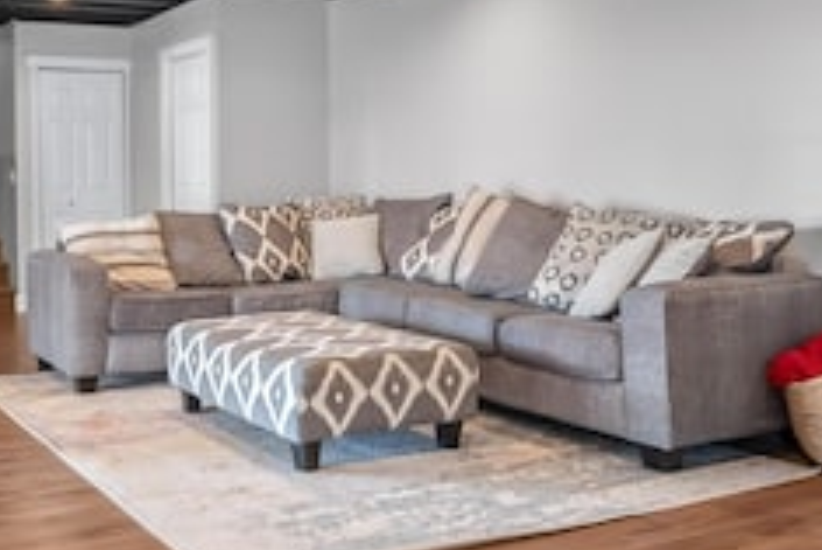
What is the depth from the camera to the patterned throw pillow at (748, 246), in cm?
402.0
